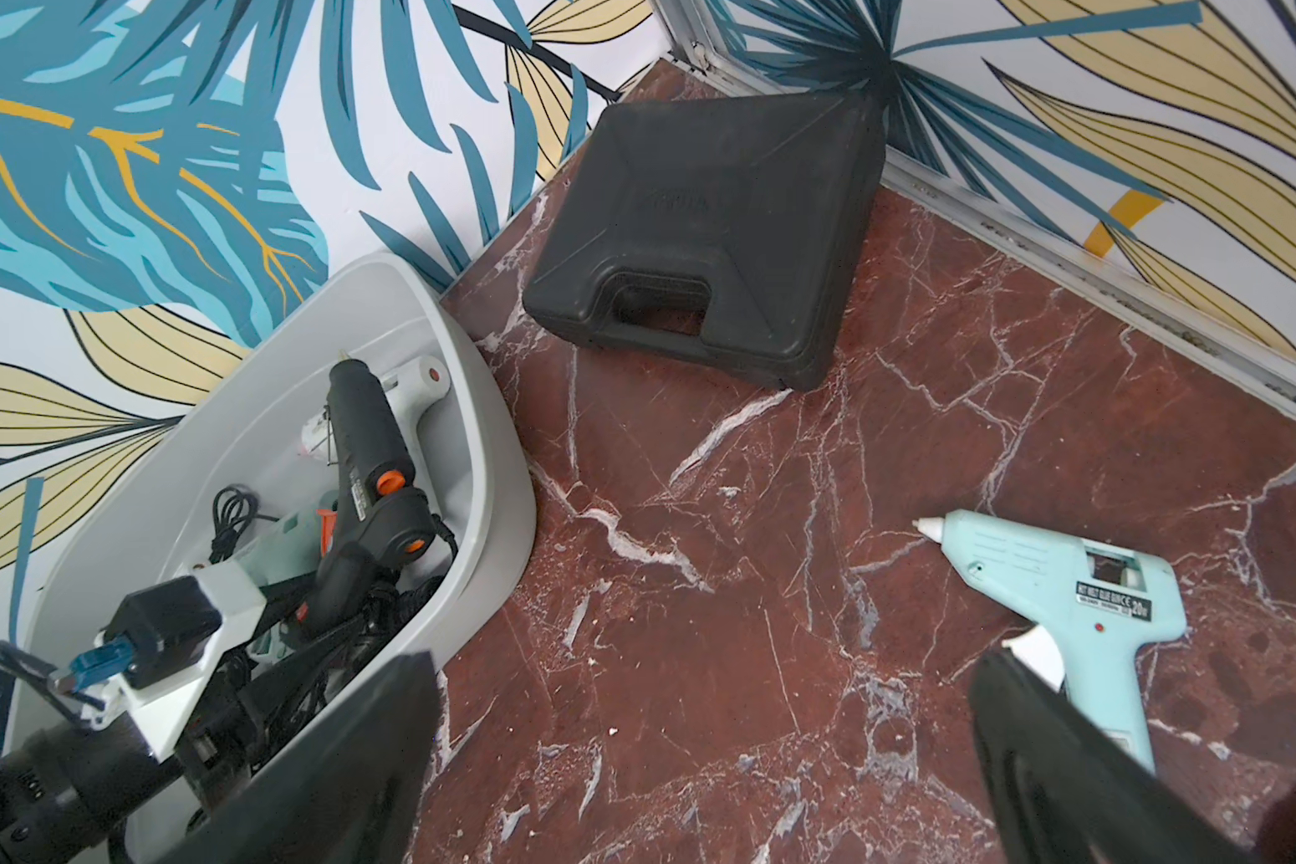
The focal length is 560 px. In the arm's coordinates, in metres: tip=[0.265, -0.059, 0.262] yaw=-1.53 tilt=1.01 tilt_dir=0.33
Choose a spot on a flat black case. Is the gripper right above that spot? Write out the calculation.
Flat black case: at (706, 233)
Going straight down, the gripper lands at: (898, 682)
Gap right in the image ≈ -0.074 m
Gap up in the image ≈ 0.246 m
Image right, in the arm's axes = (cos(yaw), sin(yaw)) = (cos(-1.53), sin(-1.53)) = (0.041, -0.999)
Image up, in the arm's axes = (-sin(yaw), cos(yaw)) = (0.999, 0.041)
Move = gap right × image right + gap up × image up = -0.074 × (0.041, -0.999) + 0.246 × (0.999, 0.041) = (0.243, 0.084) m
Goal = tip + move = (0.265, -0.059) + (0.243, 0.084) = (0.508, 0.025) m
Length of the move = √(0.243² + 0.084²) = 0.257 m
Lined up (within 0.02 m)? 0.257 ≥ 0.02, so no
